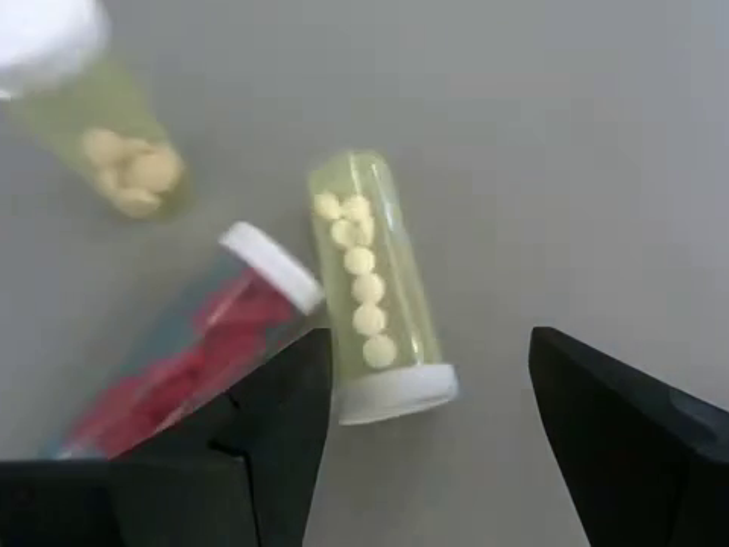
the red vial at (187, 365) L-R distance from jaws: 2.2 inches to the left
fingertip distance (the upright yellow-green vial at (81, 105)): 3.5 inches
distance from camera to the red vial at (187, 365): 4.2 inches
